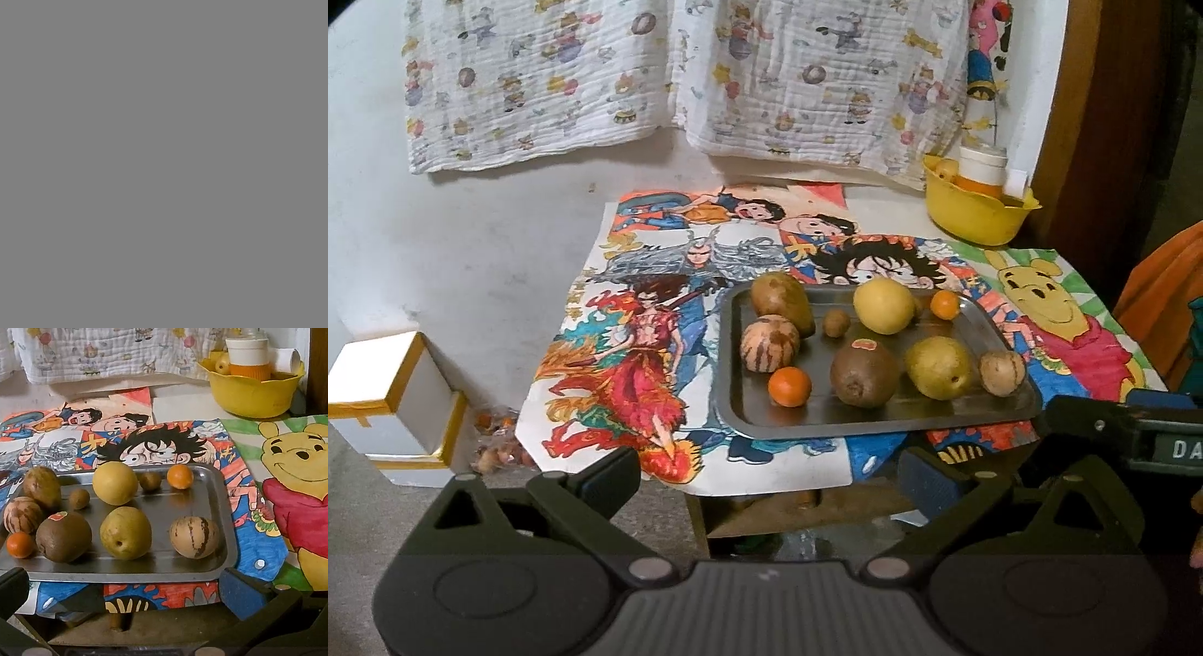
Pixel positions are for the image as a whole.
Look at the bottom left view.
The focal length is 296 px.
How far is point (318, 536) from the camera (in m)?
0.293
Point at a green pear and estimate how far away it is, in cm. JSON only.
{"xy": [125, 532], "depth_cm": 28.2}
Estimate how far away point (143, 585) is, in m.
0.289
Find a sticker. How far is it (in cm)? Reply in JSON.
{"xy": [58, 516], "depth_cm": 31.7}
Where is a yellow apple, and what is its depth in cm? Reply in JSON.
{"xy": [114, 483], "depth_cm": 36.7}
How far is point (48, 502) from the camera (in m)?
0.386
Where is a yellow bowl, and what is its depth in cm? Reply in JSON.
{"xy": [254, 393], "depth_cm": 45.2}
